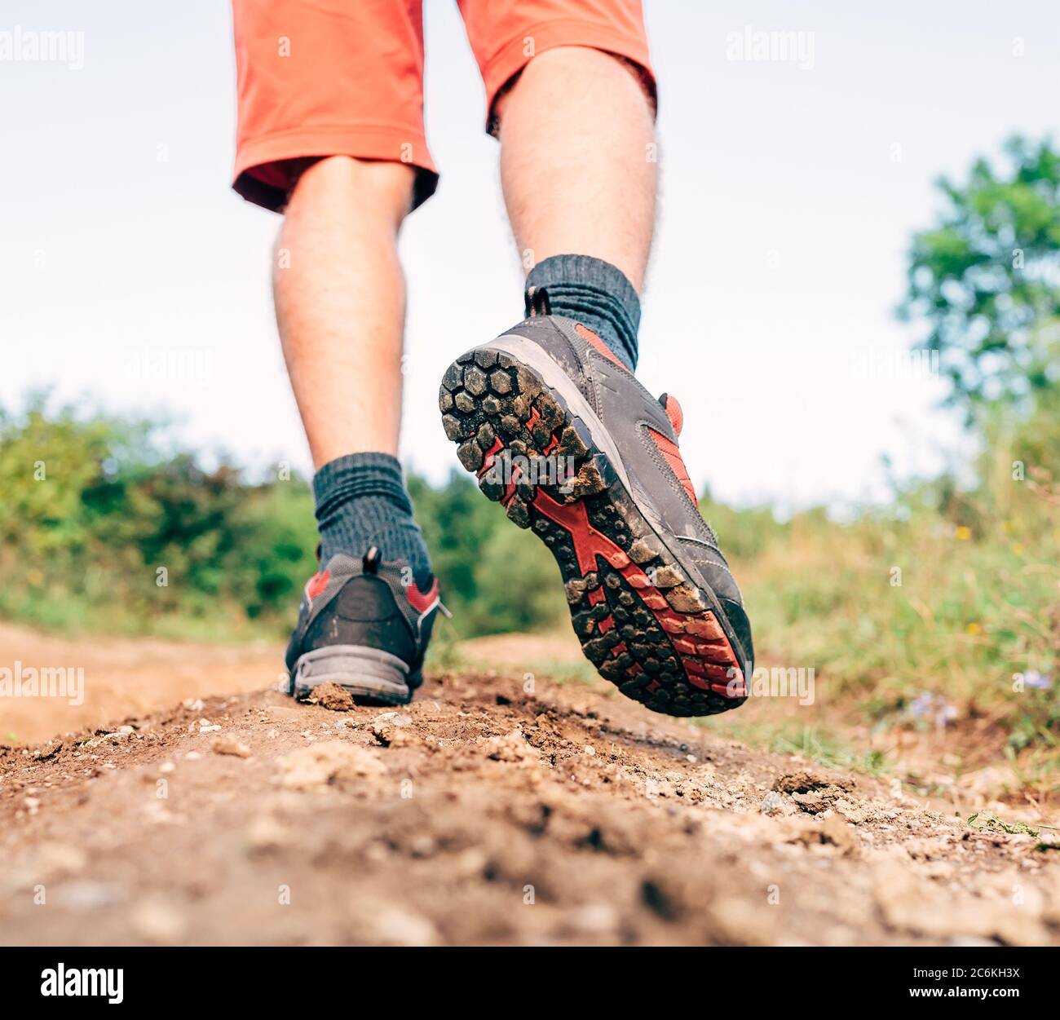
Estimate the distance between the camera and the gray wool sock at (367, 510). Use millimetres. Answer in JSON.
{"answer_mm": 1031}
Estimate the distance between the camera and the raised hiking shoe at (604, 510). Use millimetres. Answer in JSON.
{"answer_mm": 877}
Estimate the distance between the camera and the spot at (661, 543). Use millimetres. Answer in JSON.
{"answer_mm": 877}
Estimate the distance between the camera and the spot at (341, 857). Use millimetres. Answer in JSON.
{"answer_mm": 615}
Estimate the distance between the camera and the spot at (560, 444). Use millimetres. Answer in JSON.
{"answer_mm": 870}
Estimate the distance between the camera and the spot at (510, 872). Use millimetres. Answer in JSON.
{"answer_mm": 616}
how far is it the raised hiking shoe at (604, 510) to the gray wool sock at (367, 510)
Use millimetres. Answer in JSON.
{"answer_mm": 219}
